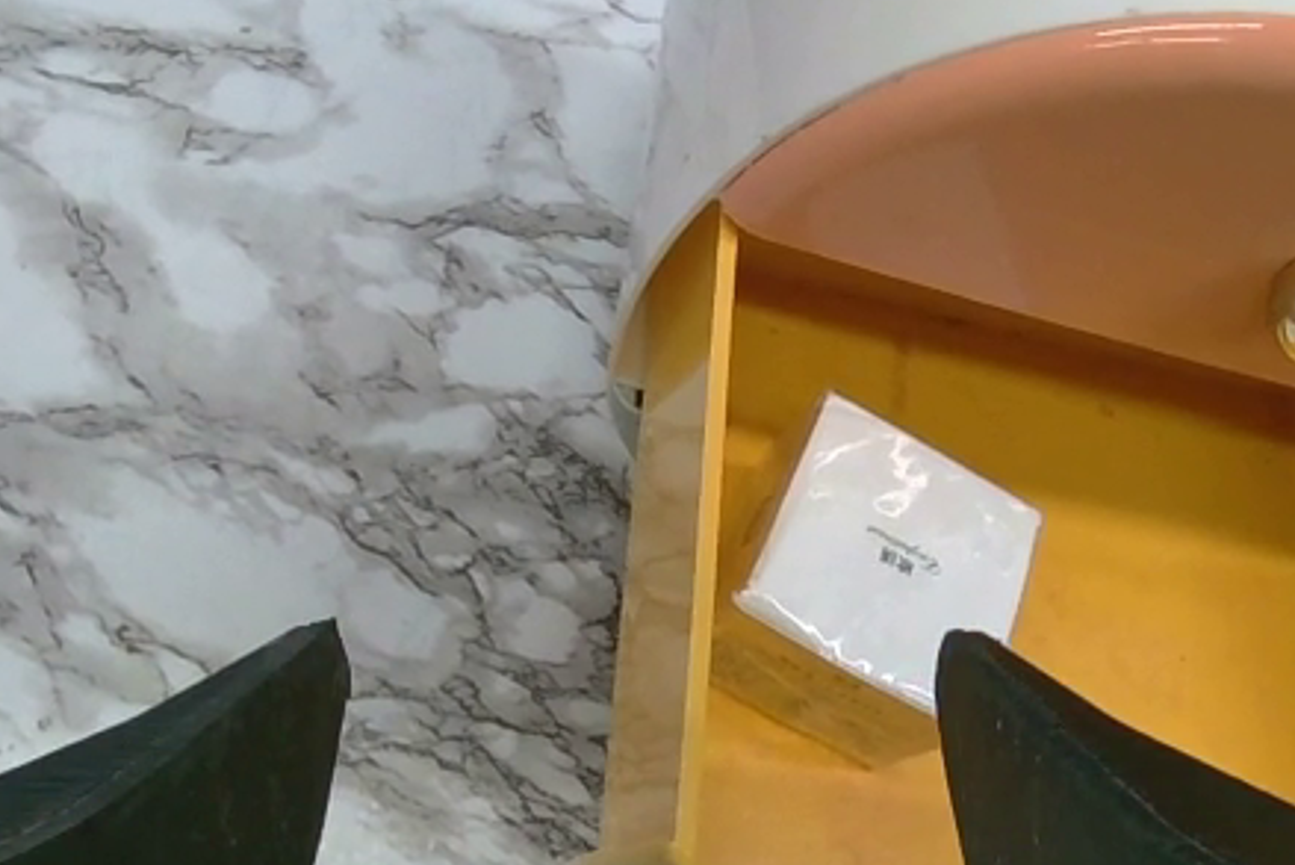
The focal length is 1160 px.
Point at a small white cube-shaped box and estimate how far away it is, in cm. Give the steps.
Location: (895, 547)
Endpoints: (779, 498), (1009, 624)
Apparent size = sqrt((1009 - 779)**2 + (624 - 498)**2) = 262 px
Actual size ~ 5.6 cm
Distance = focal length * actual size / apparent size = 1160 * 5.6 / 262 = 24.8 cm
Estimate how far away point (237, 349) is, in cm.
36.5
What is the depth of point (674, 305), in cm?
24.4
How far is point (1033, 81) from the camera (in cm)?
18.5
